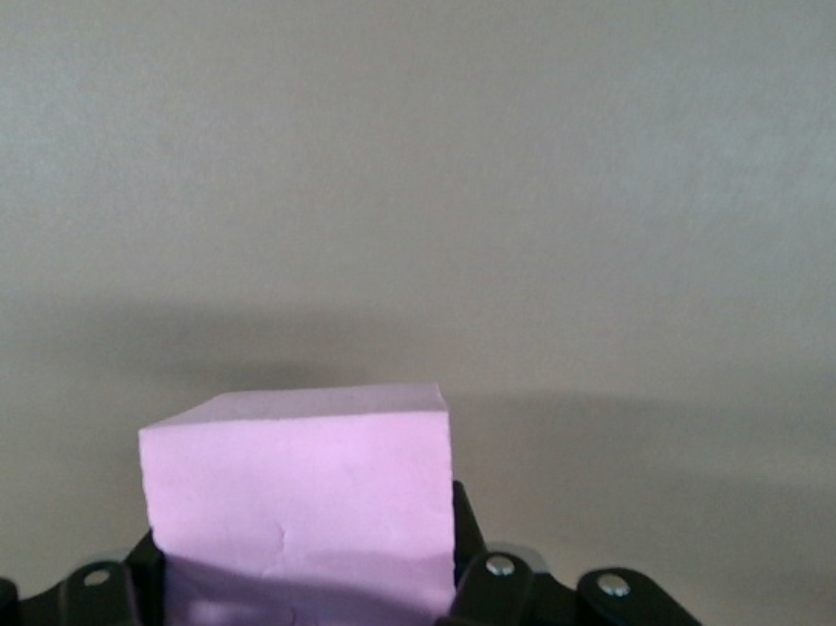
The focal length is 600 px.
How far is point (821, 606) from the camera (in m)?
0.252
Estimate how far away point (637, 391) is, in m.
0.259
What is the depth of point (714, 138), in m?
0.246
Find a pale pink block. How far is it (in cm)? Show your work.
Pixel: (302, 518)
Edge pixels: (153, 531), (451, 518)
Span in the image = sqrt((451 - 153)^2 + (531 - 518)^2) = 298 px
Real span: about 5.7 cm
Distance from the camera = focal length * real span / span in the image = 600 * 5.7 / 298 = 11.5 cm
